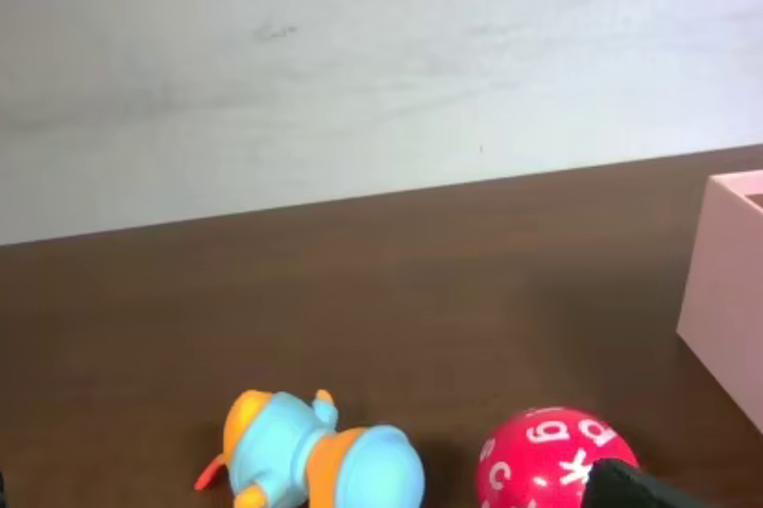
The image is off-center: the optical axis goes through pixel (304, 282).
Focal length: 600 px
Question: vector from the fingertips to the red ball, camera axes (x right, y down, z forward), in cm?
Answer: (9.5, 3.4, 14.2)

Question: From the gripper's fingertips, what is the position of the blue-and-orange duck toy, in cm? Axes: x right, y down, z forward.
Answer: (-0.4, 5.1, 18.5)

